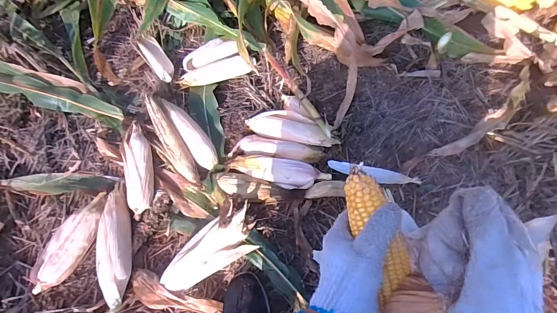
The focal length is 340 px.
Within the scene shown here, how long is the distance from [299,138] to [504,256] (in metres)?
0.651

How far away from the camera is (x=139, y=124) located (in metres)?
0.906

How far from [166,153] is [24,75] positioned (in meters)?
0.563

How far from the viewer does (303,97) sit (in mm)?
924

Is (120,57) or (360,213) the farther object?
(120,57)

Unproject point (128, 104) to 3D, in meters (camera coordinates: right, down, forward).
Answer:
(-0.441, -0.153, 0.983)

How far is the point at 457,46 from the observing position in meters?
1.042

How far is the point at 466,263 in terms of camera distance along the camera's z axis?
0.282 meters

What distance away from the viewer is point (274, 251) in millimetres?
796

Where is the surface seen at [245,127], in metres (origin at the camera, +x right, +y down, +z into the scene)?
(-0.094, -0.082, 0.958)

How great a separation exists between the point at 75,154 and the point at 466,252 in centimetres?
98.6

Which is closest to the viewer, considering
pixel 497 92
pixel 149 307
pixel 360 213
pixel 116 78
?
pixel 360 213

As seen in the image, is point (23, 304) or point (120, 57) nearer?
point (23, 304)

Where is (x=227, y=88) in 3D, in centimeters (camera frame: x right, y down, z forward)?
(-15.9, -21.0, 103.8)

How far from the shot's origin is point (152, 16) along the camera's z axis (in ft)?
3.607

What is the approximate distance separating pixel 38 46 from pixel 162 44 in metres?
0.382

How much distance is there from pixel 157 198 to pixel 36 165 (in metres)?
0.390

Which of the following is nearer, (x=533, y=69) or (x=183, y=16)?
(x=533, y=69)

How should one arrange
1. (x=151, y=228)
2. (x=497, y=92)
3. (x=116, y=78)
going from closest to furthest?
(x=151, y=228) < (x=497, y=92) < (x=116, y=78)

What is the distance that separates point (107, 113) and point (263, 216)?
550 millimetres

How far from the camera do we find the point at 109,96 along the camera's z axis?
38.62 inches

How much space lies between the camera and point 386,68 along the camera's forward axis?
1.037 m

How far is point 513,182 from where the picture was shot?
2.708 ft
